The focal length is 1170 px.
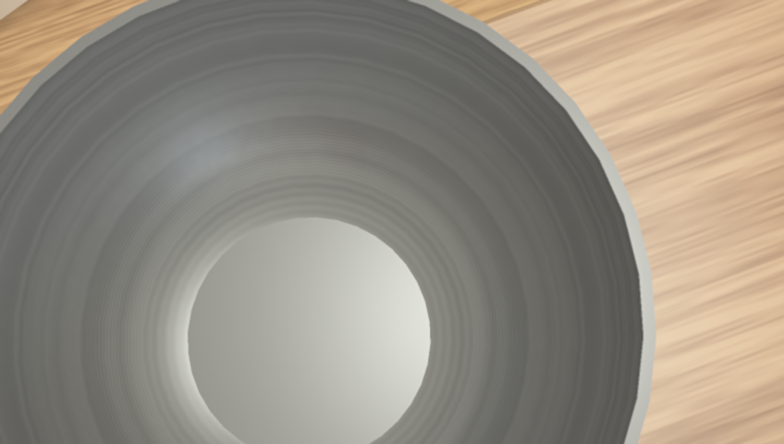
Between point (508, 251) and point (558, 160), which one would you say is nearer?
point (558, 160)

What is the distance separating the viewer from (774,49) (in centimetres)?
35.9

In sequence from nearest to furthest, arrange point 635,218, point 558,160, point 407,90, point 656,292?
point 635,218 < point 558,160 < point 407,90 < point 656,292

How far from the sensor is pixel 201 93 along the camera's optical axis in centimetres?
32.6

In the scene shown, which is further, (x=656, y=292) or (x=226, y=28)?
(x=656, y=292)

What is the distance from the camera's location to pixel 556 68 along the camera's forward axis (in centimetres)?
35.9

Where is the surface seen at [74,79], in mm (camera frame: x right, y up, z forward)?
(-81, 36, 298)

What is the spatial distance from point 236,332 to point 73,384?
1.90 inches

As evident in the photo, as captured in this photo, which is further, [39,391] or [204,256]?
[204,256]

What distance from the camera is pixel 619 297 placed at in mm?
293

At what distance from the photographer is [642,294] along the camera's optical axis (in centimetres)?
28.0

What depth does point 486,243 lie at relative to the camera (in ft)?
1.099

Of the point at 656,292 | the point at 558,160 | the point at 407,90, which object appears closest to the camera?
the point at 558,160

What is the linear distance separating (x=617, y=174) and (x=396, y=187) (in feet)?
0.261

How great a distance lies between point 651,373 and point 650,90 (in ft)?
0.367

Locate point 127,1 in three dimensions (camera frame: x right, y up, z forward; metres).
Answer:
(-0.289, 0.241, 1.278)

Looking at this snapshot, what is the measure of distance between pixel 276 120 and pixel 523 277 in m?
0.084

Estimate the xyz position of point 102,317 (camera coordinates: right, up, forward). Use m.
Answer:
(-0.082, -0.027, 0.332)

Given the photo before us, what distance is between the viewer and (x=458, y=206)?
1.107ft

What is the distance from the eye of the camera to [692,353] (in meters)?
0.344

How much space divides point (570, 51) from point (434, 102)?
0.059m

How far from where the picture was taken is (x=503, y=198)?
32.7 cm
